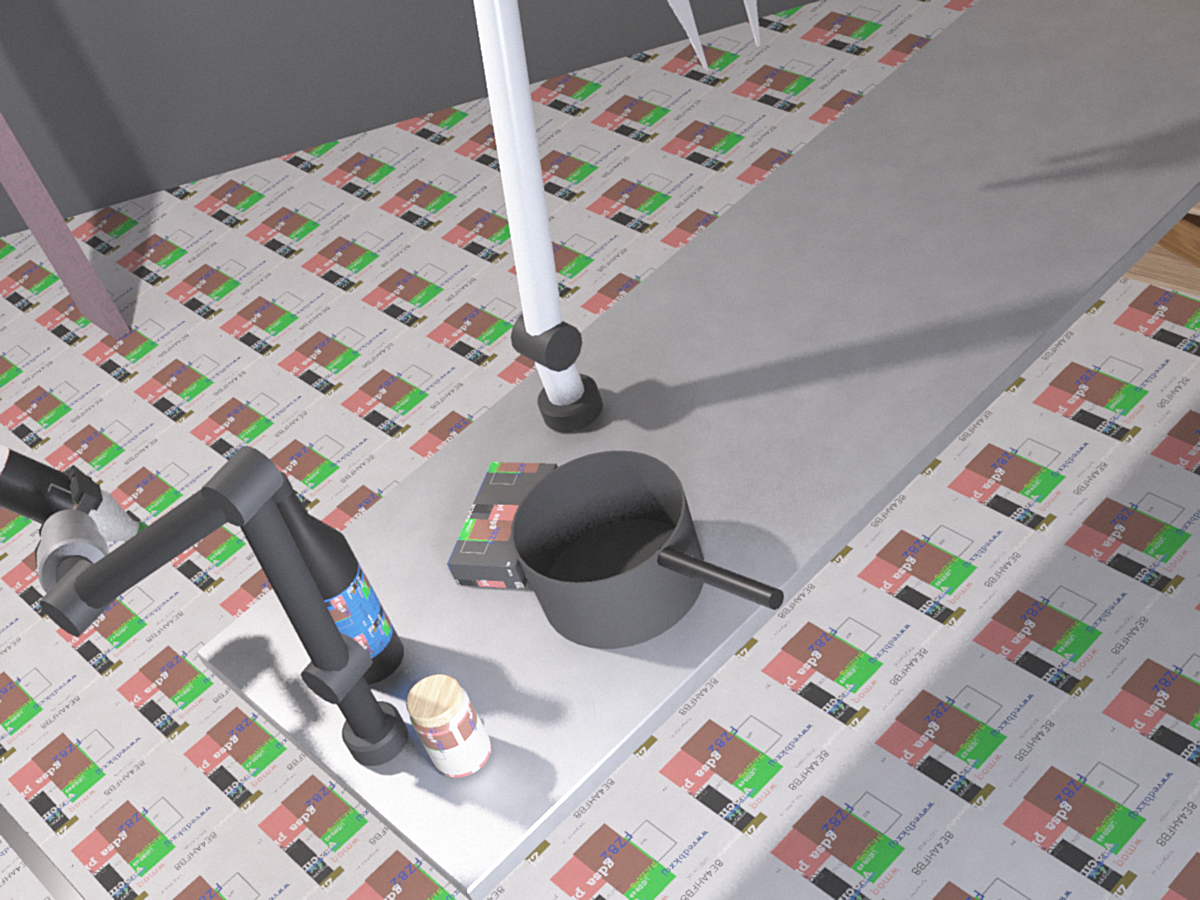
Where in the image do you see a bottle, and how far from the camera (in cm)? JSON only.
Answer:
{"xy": [53, 496], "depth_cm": 193.0}

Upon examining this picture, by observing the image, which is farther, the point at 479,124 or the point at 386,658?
the point at 479,124

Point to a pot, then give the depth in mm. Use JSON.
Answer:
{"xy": [610, 538], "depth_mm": 2035}

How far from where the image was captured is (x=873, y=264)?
2268 mm

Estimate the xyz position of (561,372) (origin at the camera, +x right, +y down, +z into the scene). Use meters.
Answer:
(-0.048, -0.096, 2.142)

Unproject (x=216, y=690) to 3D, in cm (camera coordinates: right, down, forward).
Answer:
(-67.3, 42.2, 302.7)

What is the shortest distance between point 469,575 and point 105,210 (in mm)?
2617

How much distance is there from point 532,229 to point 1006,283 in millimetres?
613

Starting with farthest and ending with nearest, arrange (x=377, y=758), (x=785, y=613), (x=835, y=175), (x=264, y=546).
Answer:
(x=785, y=613) > (x=835, y=175) > (x=377, y=758) > (x=264, y=546)

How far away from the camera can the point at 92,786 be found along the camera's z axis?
115.91 inches

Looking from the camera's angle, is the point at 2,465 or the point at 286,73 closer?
the point at 2,465

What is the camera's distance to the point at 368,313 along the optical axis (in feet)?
12.136

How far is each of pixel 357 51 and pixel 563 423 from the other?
217.8cm

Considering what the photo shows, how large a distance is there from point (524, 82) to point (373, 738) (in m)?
0.741

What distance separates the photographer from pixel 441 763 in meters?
1.829

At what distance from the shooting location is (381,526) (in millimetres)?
2160

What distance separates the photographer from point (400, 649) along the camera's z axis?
1.988 metres

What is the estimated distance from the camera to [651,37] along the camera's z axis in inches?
162.77

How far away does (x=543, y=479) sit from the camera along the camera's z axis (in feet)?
6.473
